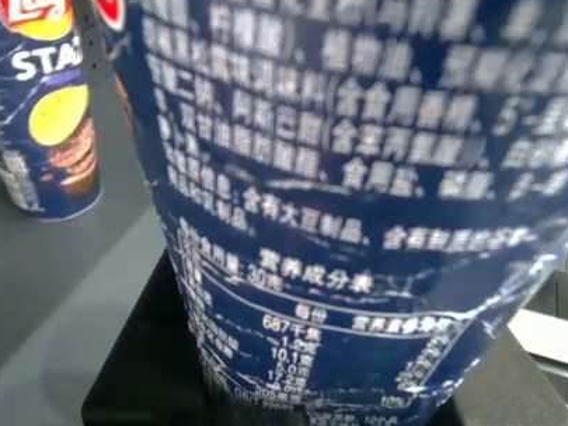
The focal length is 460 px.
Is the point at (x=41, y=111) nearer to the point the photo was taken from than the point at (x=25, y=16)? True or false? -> false
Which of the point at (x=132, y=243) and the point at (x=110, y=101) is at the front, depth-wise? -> the point at (x=132, y=243)
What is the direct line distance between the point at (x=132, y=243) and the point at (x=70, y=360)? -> 0.097m
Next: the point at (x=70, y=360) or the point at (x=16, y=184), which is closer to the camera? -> the point at (x=70, y=360)
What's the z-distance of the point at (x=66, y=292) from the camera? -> 0.295m
